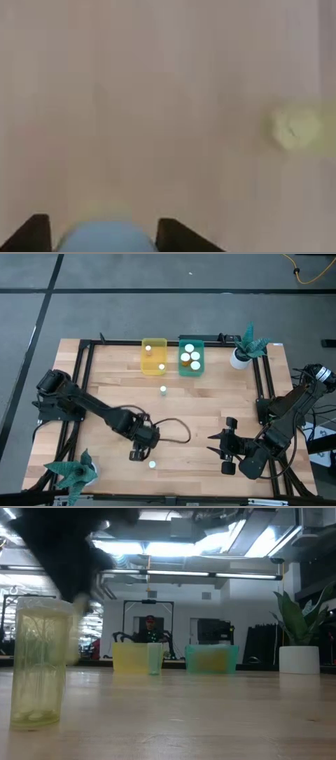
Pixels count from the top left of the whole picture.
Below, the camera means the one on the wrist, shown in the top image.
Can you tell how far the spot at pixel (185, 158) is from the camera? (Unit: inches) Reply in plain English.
Looking through the camera, the spot at pixel (185, 158) is about 7.4 in away.

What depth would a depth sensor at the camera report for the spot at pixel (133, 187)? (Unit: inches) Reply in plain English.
As far as I can tell, the spot at pixel (133, 187) is 7.1 in from the camera.

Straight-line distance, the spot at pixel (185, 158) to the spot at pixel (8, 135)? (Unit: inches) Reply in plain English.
The actual distance between the spot at pixel (185, 158) and the spot at pixel (8, 135) is close to 2.9 in.

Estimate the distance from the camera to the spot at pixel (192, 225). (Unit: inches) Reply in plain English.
Seen from the camera, the spot at pixel (192, 225) lies at a depth of 7.4 in.

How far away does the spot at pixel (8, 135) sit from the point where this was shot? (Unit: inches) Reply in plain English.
In this image, the depth of the spot at pixel (8, 135) is roughly 6.6 in.

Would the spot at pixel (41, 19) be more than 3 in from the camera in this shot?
yes

